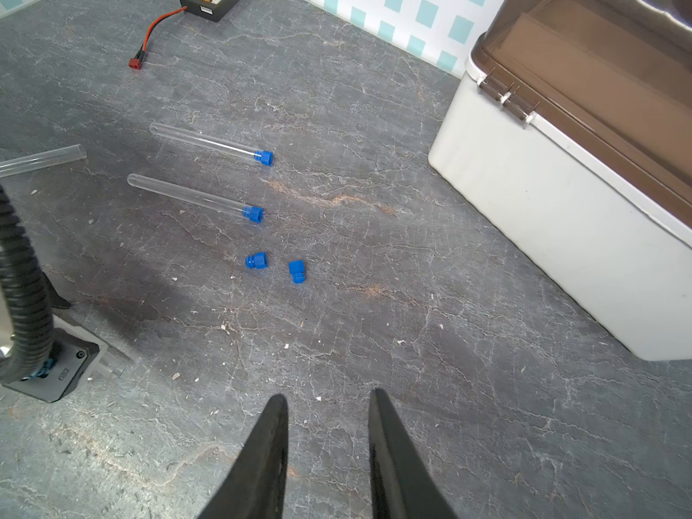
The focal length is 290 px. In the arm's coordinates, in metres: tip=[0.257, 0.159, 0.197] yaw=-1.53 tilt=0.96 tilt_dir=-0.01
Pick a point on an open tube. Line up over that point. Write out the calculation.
Open tube: pixel (38, 161)
Where the gripper would land: (308, 418)
Error right in the picture ≈ -0.323 m
Error up in the picture ≈ 0.240 m
Picture right, in the arm's axes = (cos(yaw), sin(yaw)) = (cos(-1.53), sin(-1.53)) = (0.041, -0.999)
Picture up, in the arm's axes = (-sin(yaw), cos(yaw)) = (0.999, 0.041)
Move = error right × picture right + error up × picture up = -0.323 × (0.041, -0.999) + 0.240 × (0.999, 0.041) = (0.227, 0.333) m
New position = tip + move = (0.257, 0.159) + (0.227, 0.333) = (0.484, 0.492) m
Length of the move = √(0.227² + 0.333²) = 0.403 m
Lined up before moving (within 0.02 m)? 0.403 ≥ 0.02, so no
